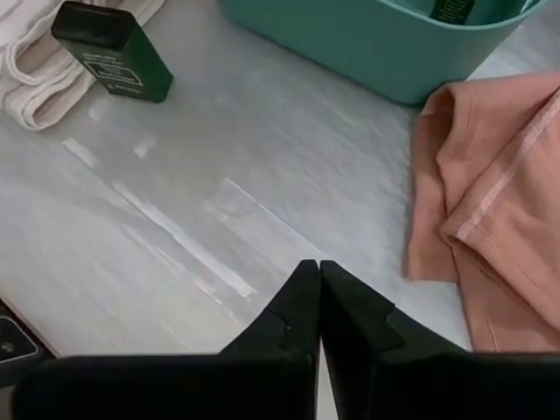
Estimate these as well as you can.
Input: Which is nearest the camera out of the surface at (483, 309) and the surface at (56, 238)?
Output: The surface at (483, 309), I think.
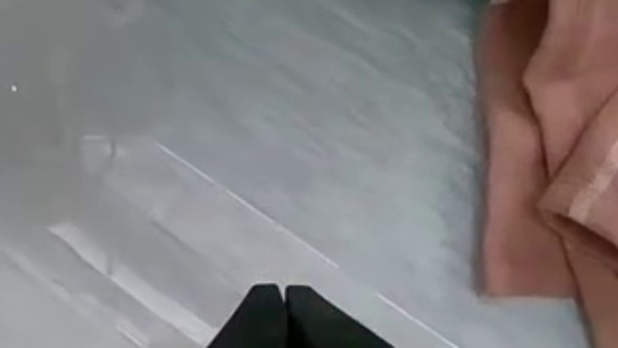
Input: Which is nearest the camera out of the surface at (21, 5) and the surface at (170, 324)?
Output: The surface at (170, 324), I think.
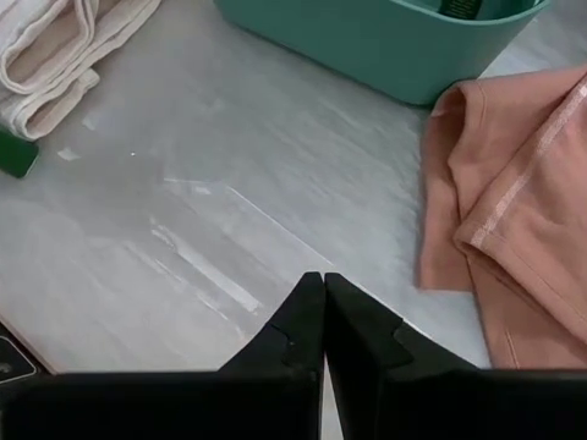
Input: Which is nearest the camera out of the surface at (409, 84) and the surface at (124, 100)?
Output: The surface at (409, 84), I think.
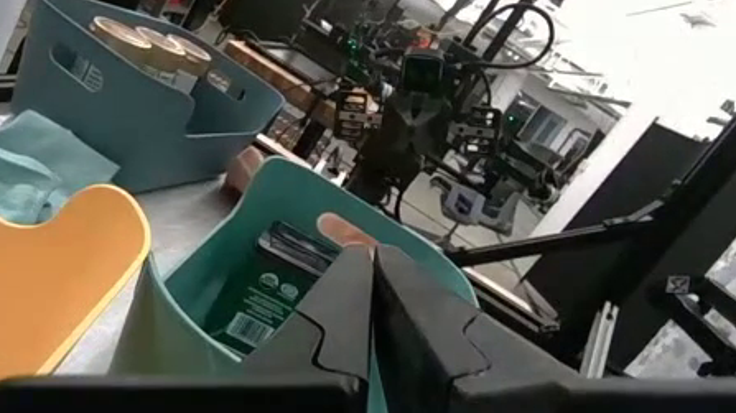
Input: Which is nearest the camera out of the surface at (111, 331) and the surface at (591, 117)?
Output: The surface at (111, 331), I think.
